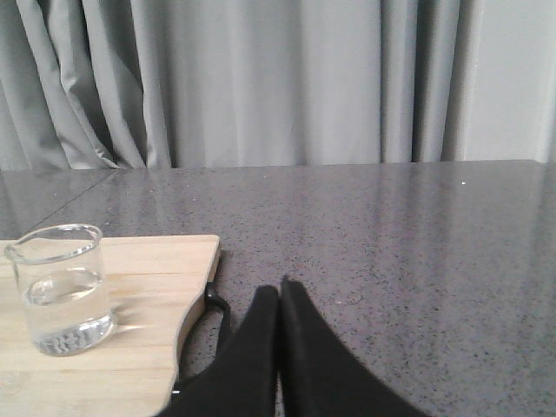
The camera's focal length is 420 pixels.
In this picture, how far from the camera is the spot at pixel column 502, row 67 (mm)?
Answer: 642 millimetres
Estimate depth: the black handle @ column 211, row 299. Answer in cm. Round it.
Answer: 30 centimetres
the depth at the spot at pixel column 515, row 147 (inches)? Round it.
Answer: 27 inches
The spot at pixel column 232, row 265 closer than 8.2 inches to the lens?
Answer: no
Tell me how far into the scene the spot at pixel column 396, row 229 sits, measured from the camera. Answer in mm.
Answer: 439 millimetres
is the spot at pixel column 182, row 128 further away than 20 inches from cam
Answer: yes
